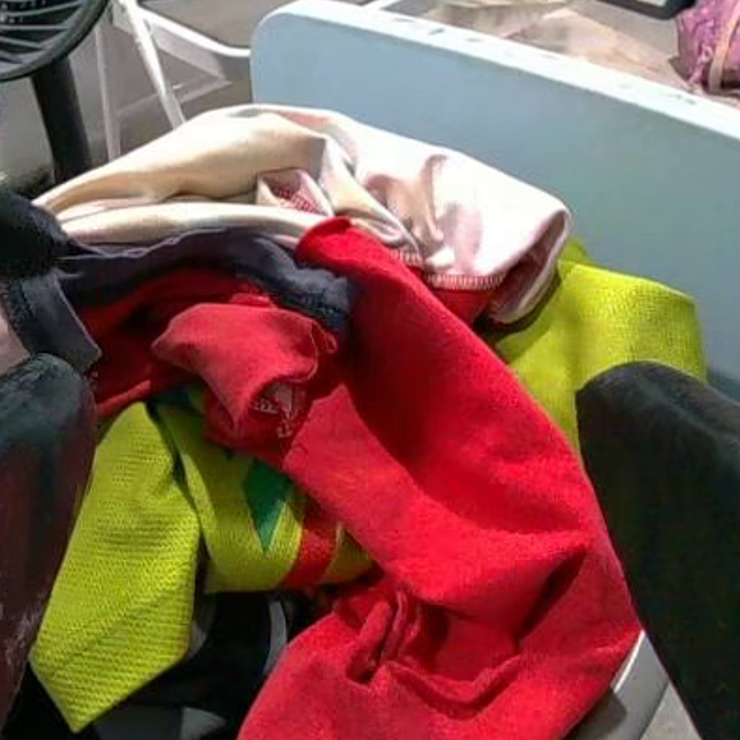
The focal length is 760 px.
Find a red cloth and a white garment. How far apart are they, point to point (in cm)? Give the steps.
Red cloth: pixel (451, 667), depth: about 23.7 cm
White garment: pixel (271, 169), depth: about 32.3 cm
Offset across the image: about 18.5 cm
Depth offset = 32.3 - 23.7 = 8.6 cm
Distance = sqrt(offset across the image^2 + depth offset^2) = sqrt(18.5^2 + 8.6^2) = 20.4 cm
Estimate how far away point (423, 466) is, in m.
0.254
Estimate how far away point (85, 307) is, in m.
0.269
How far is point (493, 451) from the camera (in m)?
0.243
